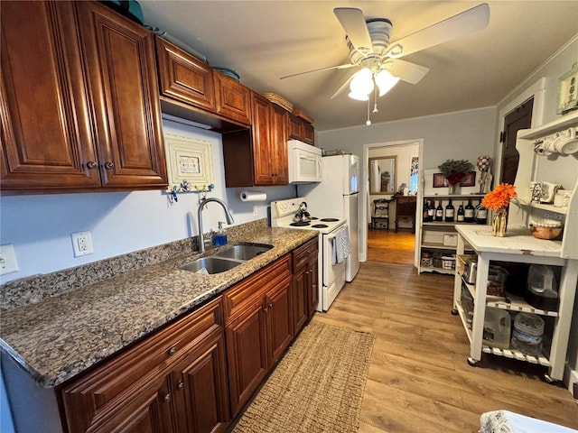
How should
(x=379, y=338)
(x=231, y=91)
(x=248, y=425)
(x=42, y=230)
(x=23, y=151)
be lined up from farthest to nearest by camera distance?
(x=379, y=338) → (x=231, y=91) → (x=248, y=425) → (x=42, y=230) → (x=23, y=151)

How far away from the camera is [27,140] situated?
78 centimetres

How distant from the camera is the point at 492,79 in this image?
2.14 meters

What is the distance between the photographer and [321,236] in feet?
7.79

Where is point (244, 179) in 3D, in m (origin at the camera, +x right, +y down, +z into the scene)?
(-0.39, -0.32, 2.02)

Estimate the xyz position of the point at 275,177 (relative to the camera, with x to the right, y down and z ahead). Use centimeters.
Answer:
(-13, -39, 226)

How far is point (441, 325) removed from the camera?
86.4 inches

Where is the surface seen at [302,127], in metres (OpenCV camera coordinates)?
(0.16, -1.07, 2.75)

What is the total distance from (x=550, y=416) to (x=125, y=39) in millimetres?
2999

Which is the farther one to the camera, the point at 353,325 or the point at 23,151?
the point at 353,325

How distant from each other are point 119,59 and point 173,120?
604 millimetres

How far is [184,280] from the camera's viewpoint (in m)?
1.19

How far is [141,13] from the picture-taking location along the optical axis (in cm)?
108

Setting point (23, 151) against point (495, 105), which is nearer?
point (23, 151)

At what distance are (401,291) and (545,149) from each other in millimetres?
1949

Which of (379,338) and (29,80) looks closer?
(29,80)

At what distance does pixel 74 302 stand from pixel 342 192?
2650mm

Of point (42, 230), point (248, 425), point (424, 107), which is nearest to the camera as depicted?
point (42, 230)

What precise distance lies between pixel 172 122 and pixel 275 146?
0.92 m

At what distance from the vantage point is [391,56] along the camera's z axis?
1.38m

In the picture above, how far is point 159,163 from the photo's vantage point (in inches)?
46.6

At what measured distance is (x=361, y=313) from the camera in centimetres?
245

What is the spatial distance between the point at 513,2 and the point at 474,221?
8.73 ft
